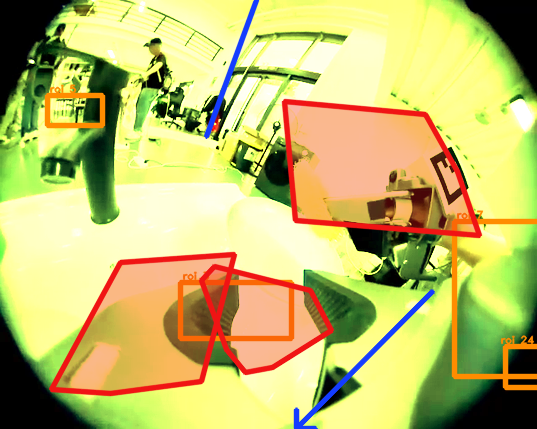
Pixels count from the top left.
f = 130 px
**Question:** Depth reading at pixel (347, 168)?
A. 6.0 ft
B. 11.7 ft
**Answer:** A

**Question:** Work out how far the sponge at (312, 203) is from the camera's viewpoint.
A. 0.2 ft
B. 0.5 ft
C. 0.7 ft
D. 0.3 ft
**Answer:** B

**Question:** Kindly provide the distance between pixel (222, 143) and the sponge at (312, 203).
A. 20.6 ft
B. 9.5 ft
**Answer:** B

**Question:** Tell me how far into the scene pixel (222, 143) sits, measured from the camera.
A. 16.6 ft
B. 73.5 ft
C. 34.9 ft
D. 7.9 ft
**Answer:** D

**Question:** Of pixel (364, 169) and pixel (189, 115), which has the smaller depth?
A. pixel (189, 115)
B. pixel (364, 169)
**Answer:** B

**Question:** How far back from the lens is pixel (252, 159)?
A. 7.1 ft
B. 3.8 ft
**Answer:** A

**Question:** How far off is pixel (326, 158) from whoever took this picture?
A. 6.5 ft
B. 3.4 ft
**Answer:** A

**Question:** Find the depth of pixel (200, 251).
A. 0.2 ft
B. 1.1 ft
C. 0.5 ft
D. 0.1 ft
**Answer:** C

